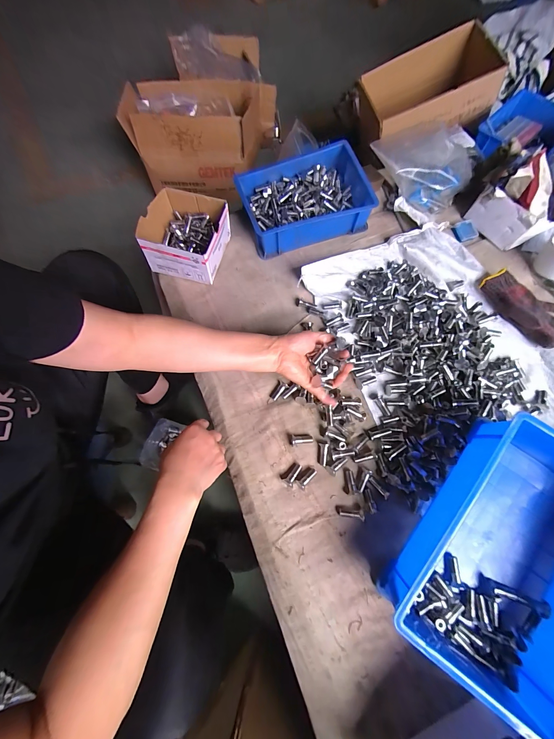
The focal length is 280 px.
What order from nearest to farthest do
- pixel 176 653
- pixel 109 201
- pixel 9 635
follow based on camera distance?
pixel 176 653 → pixel 9 635 → pixel 109 201

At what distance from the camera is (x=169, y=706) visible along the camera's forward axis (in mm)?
251

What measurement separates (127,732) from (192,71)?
5.803 ft

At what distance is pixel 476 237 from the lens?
2.110 ft

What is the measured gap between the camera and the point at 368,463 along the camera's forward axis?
45.2 centimetres

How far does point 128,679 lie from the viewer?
23.3 cm

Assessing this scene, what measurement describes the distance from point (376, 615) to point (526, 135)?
3.869ft

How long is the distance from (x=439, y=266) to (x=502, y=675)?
2.116 feet

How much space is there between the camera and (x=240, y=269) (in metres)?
0.587

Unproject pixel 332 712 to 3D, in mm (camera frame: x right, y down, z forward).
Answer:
(68, 421, 347)

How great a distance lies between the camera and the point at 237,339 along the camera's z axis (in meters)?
0.401

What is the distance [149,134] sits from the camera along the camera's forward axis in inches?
36.00

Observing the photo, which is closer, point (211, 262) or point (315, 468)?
point (315, 468)

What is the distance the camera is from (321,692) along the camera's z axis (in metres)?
0.353

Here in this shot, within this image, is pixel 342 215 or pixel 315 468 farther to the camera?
pixel 342 215

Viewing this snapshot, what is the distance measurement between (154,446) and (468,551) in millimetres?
585

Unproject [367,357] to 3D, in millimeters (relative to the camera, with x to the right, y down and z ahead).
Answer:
(162, -21, 506)

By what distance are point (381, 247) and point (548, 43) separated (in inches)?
39.86

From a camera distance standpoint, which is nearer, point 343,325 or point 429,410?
point 429,410

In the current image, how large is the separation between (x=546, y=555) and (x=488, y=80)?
3.460 ft

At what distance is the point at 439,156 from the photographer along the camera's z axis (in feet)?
1.981

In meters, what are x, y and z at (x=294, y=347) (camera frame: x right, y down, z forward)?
(0.026, -0.033, 0.419)

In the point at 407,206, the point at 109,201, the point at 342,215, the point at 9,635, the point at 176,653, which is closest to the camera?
the point at 176,653
